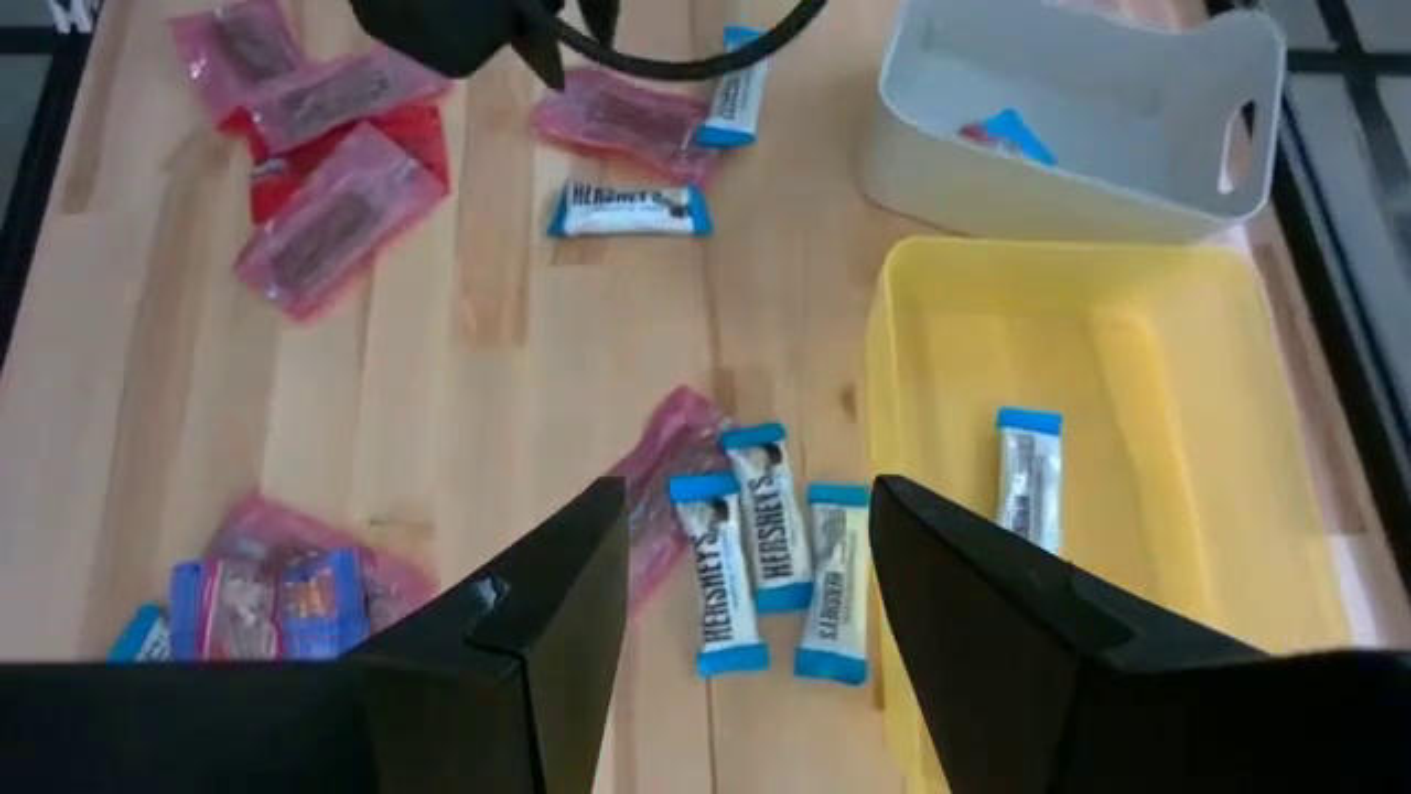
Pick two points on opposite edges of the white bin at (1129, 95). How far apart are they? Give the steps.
Actual size ≈ 20.1 cm
Edges: (876, 112), (1274, 132)
Size in pixels = √((1274 - 876)² + (132 - 112)²) = 399 px
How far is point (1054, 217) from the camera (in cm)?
36.5
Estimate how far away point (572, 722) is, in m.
0.072
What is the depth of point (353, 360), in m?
0.382
